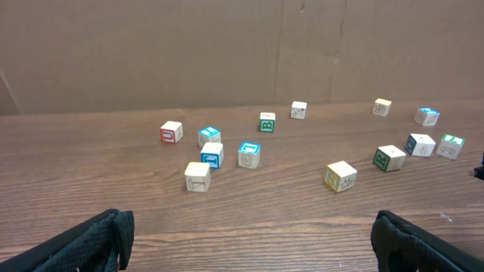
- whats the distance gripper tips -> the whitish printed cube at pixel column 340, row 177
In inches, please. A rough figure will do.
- 11 in
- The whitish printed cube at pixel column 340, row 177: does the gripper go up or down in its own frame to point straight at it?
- down
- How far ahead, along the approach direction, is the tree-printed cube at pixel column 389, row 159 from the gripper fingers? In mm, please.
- 262 mm
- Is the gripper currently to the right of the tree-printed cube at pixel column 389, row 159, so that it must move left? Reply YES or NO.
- NO
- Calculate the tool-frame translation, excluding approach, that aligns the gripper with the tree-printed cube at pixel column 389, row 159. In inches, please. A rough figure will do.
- right 9 in; down 5 in
